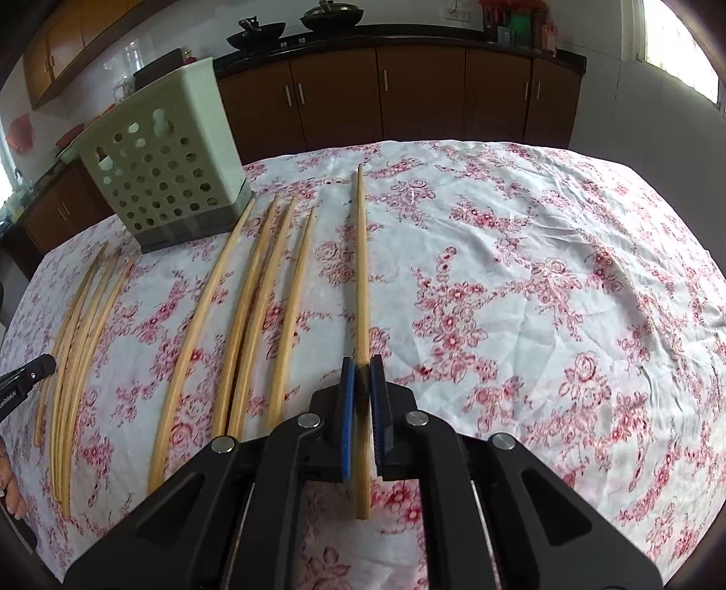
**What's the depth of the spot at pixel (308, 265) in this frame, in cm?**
about 18.0 cm

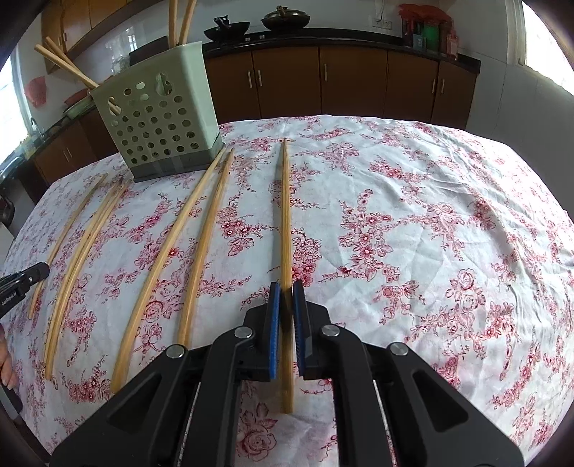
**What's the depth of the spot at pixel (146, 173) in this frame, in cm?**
about 23.4 cm

